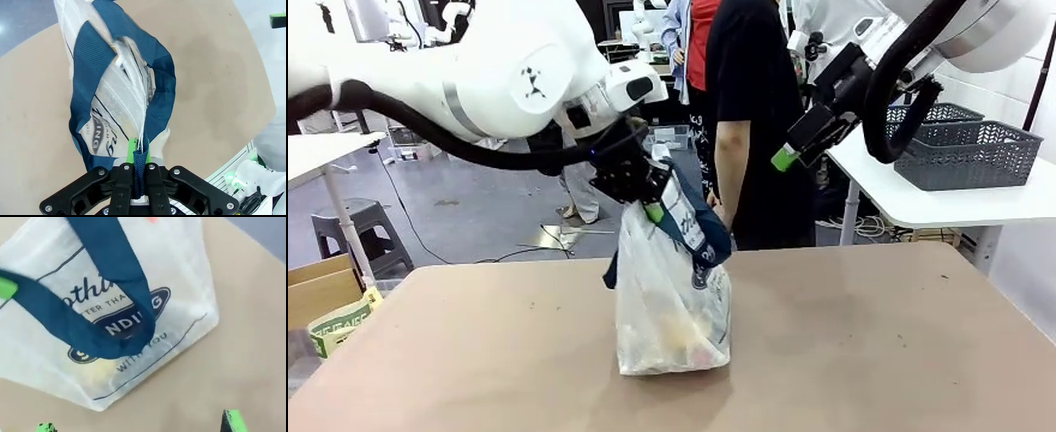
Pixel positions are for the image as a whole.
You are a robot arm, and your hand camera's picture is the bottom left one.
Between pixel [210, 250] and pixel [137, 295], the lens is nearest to pixel [137, 295].
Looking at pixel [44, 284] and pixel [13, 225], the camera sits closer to pixel [44, 284].
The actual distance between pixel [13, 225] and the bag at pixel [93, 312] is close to 50.7 centimeters.
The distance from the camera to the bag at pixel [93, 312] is 29.4 centimeters.
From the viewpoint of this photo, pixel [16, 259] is 22.7 centimeters away.
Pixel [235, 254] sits 47.4 centimeters from the camera.
